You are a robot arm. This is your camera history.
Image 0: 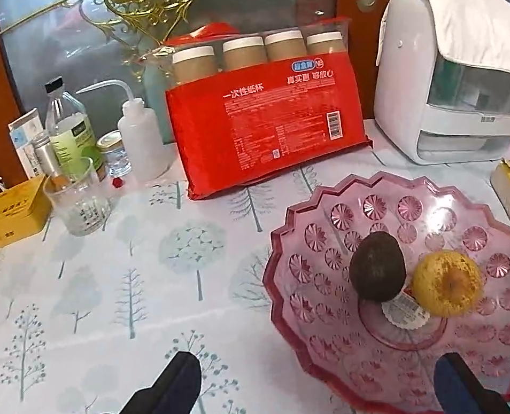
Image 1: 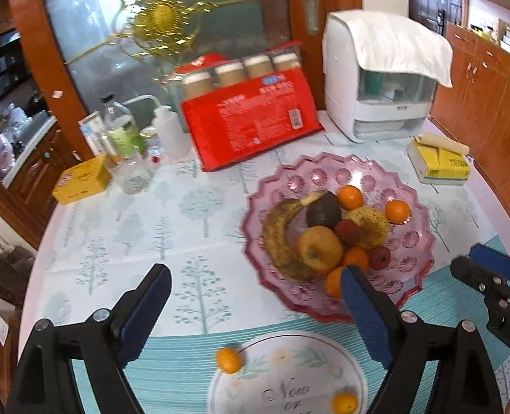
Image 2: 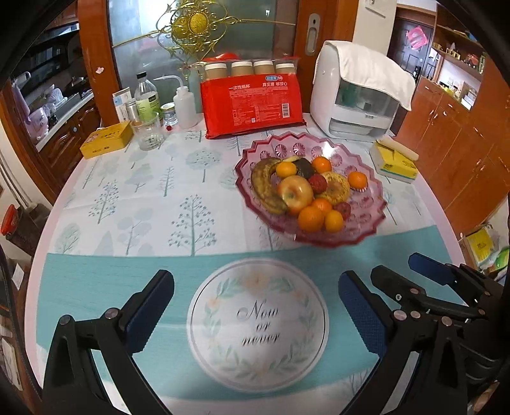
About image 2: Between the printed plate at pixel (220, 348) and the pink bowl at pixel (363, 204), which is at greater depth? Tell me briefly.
the pink bowl
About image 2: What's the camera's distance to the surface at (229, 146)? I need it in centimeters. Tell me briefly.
Approximately 46.9 cm.
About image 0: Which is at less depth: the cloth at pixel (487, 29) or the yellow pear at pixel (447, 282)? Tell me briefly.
It's the yellow pear.
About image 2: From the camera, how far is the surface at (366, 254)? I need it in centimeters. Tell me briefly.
Maybe 31.0 cm.
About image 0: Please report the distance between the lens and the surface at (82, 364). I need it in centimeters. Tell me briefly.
The camera is 28.7 cm from the surface at (82, 364).
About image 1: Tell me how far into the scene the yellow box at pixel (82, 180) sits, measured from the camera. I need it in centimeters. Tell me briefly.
47.7 cm, roughly.
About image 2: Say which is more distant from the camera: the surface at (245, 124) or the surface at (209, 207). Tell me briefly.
The surface at (245, 124) is deeper.
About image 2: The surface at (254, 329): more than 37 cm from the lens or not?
no
